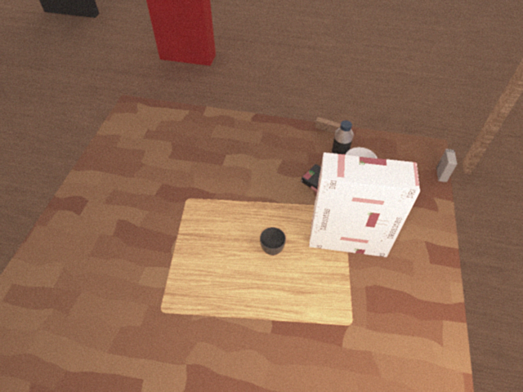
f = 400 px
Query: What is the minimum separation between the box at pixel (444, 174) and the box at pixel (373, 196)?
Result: 24.4 cm
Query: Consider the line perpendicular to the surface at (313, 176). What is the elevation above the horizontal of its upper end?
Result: 90 degrees
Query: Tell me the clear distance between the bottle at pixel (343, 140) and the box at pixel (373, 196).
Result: 22.6 cm
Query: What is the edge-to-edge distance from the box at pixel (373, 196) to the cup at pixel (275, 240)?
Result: 6.0 cm
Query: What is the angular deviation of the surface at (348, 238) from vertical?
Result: 0 degrees
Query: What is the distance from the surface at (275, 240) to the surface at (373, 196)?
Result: 28.9 cm
